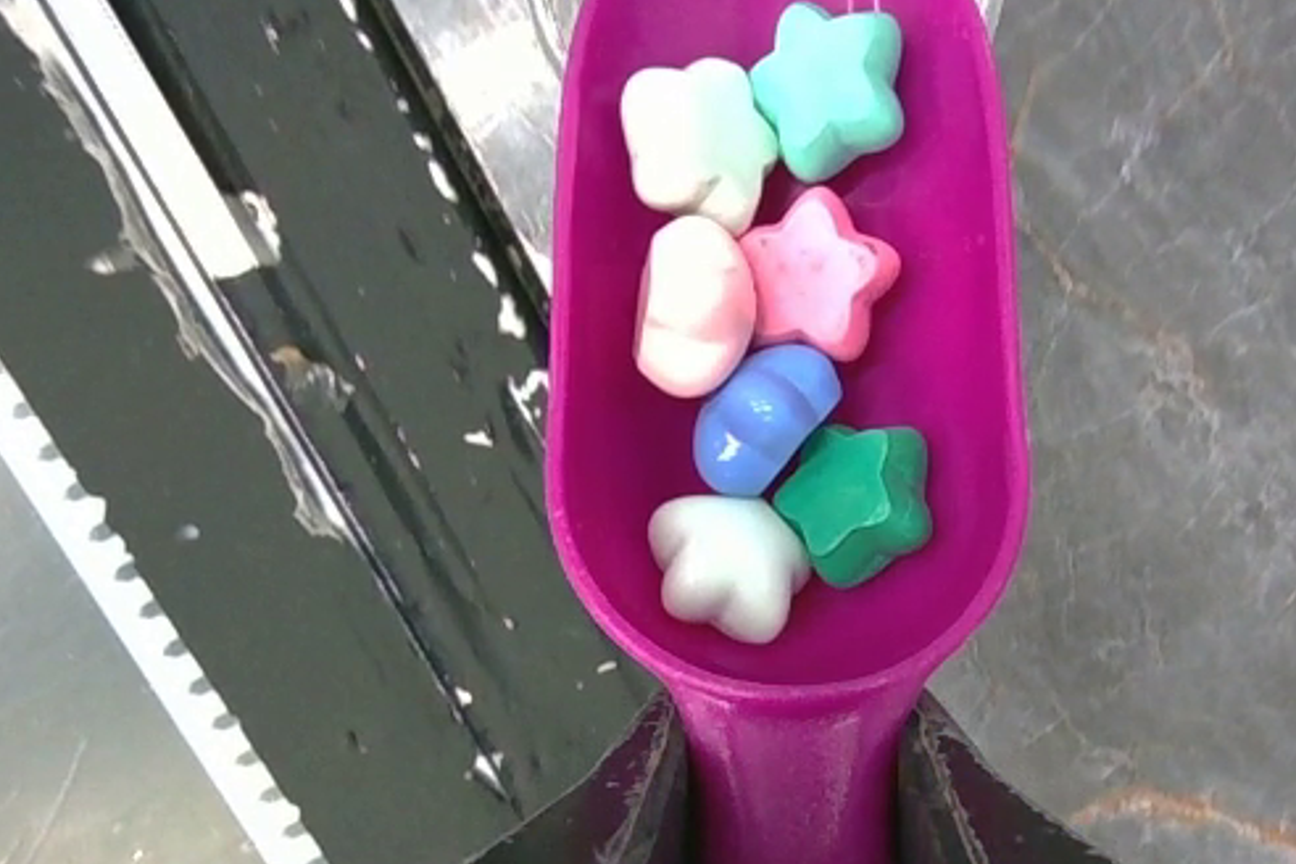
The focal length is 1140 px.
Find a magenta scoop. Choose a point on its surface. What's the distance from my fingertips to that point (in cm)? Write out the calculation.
Where the fingertips would meet: pixel (798, 709), depth ≈ 15.0 cm
Magenta scoop: pixel (933, 341), depth ≈ 15.3 cm
Forward = object depth − fingertip depth = 15.3 − 15.0 = 0.3 cm
Right of the fingertips ≈ 1.8 cm
Down from the fingertips ≈ -4.9 cm
Total distance = √(forward² + right² + down²) = √(0.3² + 1.8² + (-4.9)²) = 5.2 cm
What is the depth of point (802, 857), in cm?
12.0
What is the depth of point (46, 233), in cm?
25.5
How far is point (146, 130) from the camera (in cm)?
25.1
